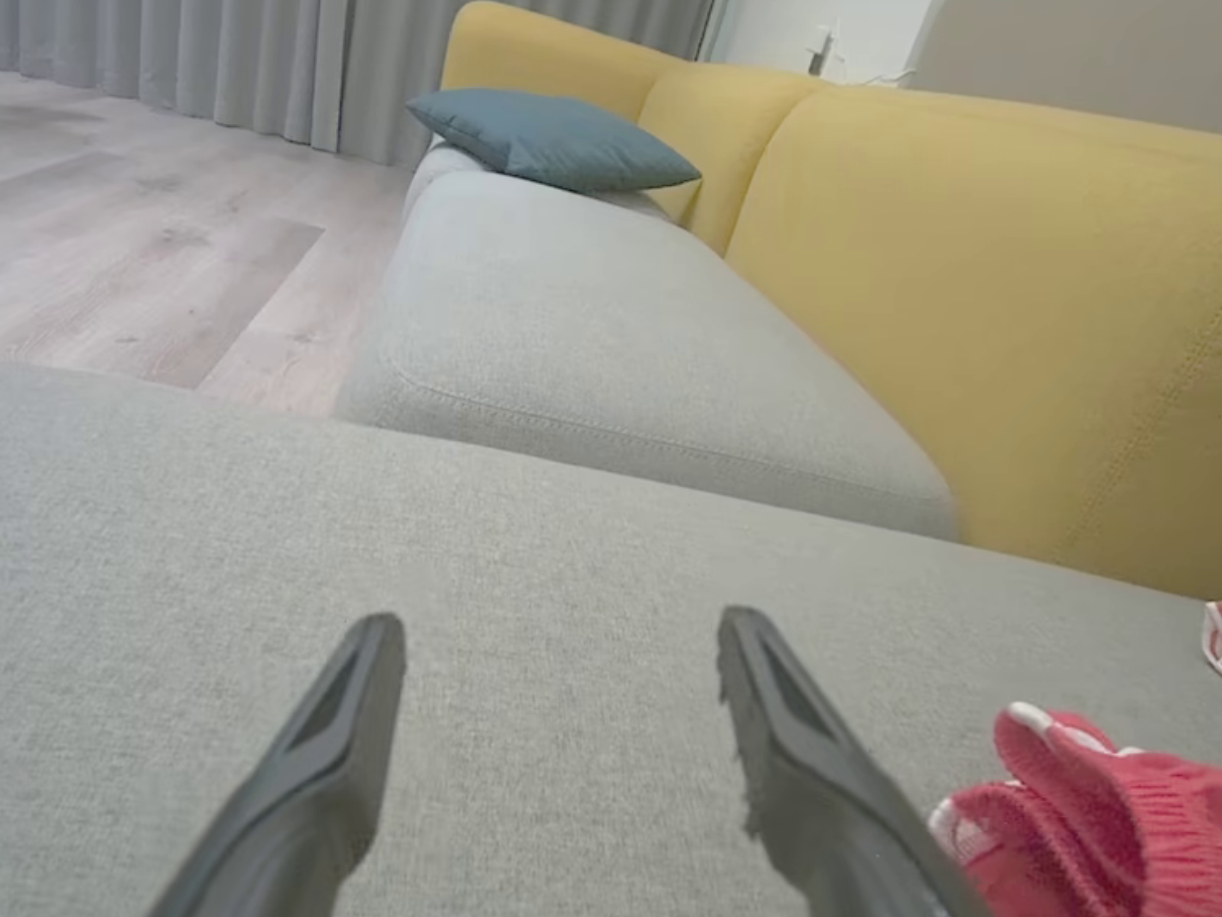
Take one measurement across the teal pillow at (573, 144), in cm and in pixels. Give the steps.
Physical span ≈ 64.6 cm
Edge pixels: (411, 102), (697, 177)
Apparent span = sqrt((697 - 411)^2 + (177 - 102)^2) = 296 px
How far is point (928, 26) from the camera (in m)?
1.599
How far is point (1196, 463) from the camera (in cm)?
62.5
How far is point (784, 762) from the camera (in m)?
0.080
